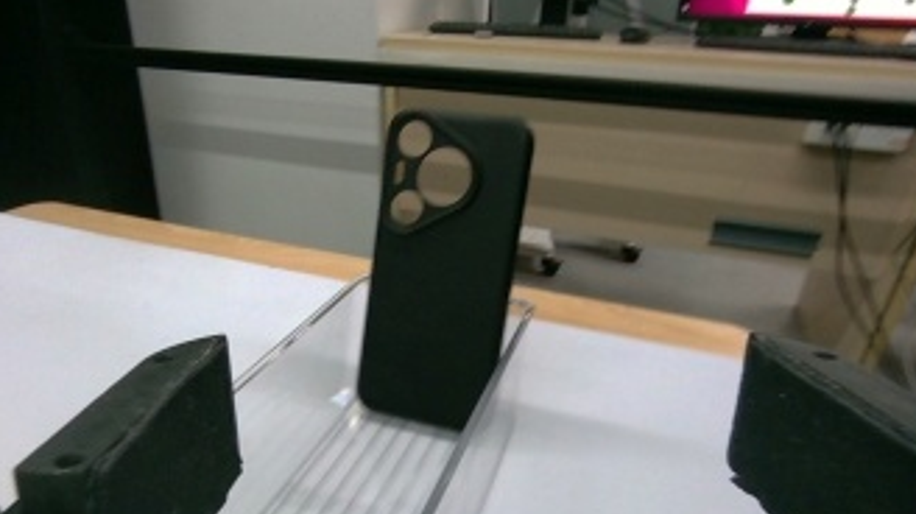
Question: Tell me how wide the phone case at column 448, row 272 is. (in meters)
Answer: 0.074 meters

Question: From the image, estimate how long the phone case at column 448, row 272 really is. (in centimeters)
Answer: 16.1 centimeters

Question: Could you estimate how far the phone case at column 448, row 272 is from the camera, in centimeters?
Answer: 31.3 centimeters

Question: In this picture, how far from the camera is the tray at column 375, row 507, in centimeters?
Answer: 27.9 centimeters

